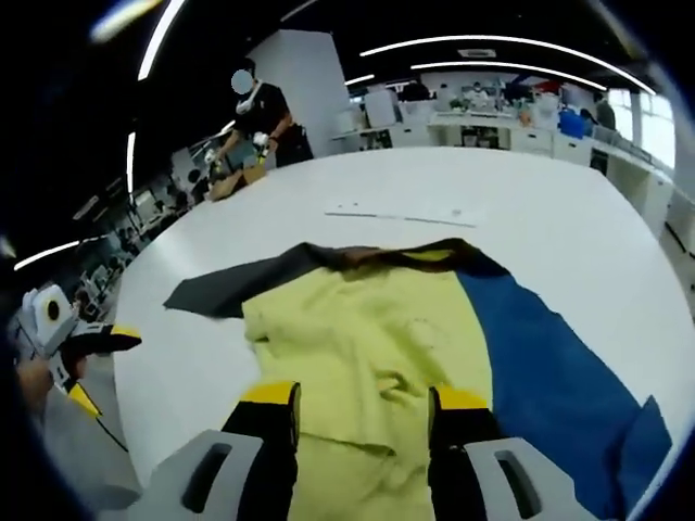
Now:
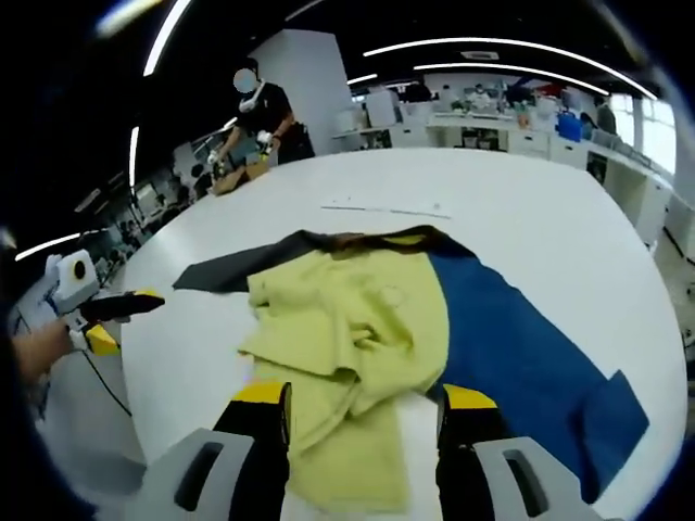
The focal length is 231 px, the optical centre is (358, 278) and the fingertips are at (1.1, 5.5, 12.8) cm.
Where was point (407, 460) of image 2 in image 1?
out of view
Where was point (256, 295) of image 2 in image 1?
[253, 328]
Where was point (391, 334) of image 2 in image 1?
[423, 380]
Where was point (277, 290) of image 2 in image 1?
[278, 323]
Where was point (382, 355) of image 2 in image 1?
[415, 409]
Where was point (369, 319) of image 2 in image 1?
[397, 365]
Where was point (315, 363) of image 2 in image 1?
[335, 426]
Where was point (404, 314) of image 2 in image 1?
[439, 354]
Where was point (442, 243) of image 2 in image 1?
[473, 260]
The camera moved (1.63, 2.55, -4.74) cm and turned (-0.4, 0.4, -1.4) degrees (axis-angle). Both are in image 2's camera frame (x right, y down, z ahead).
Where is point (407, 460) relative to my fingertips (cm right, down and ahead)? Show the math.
In image 1: out of view, so can't triangulate
Depth by eye ~ 12.4 cm
Right of the camera ~ 3.5 cm
Down from the camera ~ 12.9 cm
From the fingertips = (right, down, depth) - fingertips = (3.5, 12.9, 12.4) - (1.1, 5.5, 12.8) = (2.4, 7.4, -0.4) cm
Is that point where the fingertips would close? no
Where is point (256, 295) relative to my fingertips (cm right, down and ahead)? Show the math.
In image 1: (253, 328)
Lens distortion: too large to triangulate
Depth by eye ~ 27.3 cm
Right of the camera ~ -13.0 cm
Down from the camera ~ 2.2 cm
From the fingertips = (right, down, depth) - fingertips = (-13.0, 2.2, 27.3) - (1.1, 5.5, 12.8) = (-14.1, -3.3, 14.5) cm
Is that point where the fingertips would close? no
